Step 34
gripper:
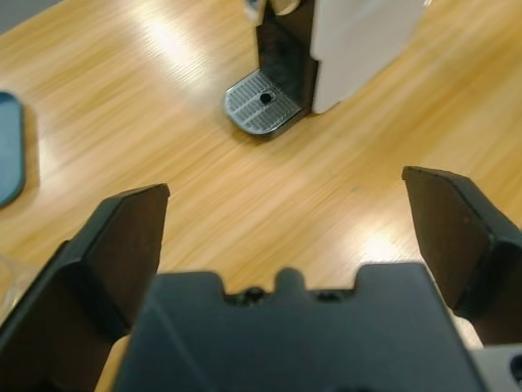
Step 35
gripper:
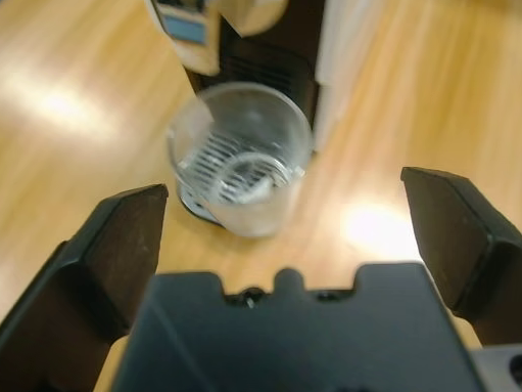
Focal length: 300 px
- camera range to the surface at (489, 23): 32cm
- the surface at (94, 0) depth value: 36cm
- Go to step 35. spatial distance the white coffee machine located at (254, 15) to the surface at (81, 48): 29cm
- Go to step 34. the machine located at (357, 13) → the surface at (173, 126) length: 25cm
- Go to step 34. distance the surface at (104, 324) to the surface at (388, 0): 36cm
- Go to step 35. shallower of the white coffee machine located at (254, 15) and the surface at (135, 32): The white coffee machine located at (254, 15)
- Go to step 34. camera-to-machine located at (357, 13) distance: 29cm
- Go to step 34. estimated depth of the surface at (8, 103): 42cm
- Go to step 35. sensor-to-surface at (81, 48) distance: 34cm
